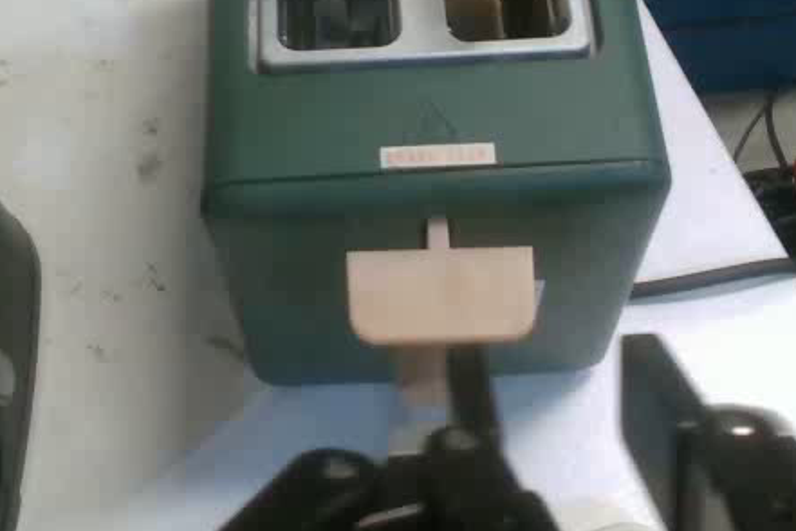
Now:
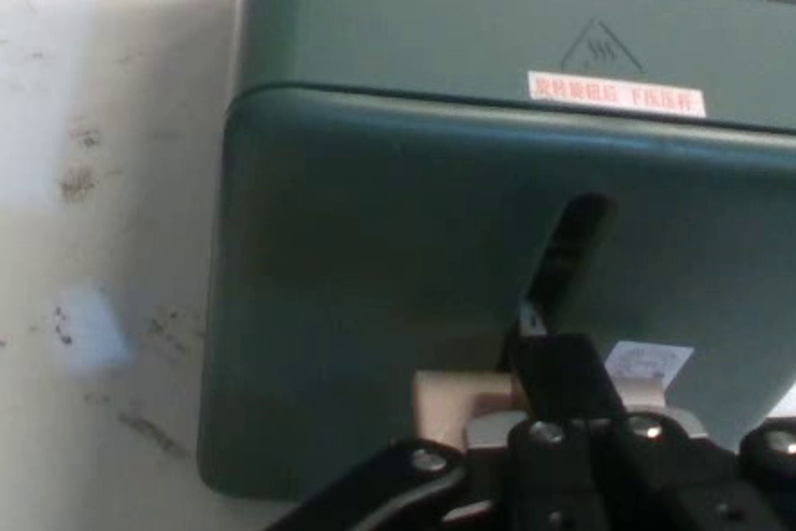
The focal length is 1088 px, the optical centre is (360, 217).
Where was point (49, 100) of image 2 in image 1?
[117, 100]
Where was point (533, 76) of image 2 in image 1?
[383, 151]
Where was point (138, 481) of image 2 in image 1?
[222, 382]
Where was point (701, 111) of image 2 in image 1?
[493, 158]
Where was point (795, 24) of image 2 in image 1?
[567, 74]
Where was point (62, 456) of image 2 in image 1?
[169, 371]
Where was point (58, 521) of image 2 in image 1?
[173, 415]
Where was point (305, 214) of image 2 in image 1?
[264, 249]
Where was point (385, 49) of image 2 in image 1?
[291, 148]
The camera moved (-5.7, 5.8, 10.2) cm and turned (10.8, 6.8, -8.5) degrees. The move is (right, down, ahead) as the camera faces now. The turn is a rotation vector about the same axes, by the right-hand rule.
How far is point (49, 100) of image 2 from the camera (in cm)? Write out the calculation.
Match in image 1: (117, 100)
Lens distortion: small
Corrected for the turn = (117, 100) rotated by (-10.8, -6.8, 8.5) degrees = (-16, 259)
Shift in y = 259 - 100 = 159 px
Pixels from centre = 259 - 217 = 42 px
Depth = (focal length × move down - pixels from centre × move ahead) / shift = (1088 × 5.8 - 42 × 10.2) / 159 = (6310.4 - 428.4) / 159 = 5882 / 159 = 37.0 cm
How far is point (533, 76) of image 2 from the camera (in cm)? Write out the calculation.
Match in image 1: (383, 151)
Lens distortion: small
Corrected for the turn = (383, 151) rotated by (-10.8, -6.8, 8.5) degrees = (248, 351)
Shift in x = 248 - 533 = -285 px
Pixels from centre = 248 - 360 = -112 px
Depth = (focal length × move right - pixels from centre × move ahead) / shift = (1088 × (-5.7) - (-112) × 10.2) / (-285) = (-6201.6 - (-1142.4)) / (-285) = -5059.2 / (-285) = 17.8 cm
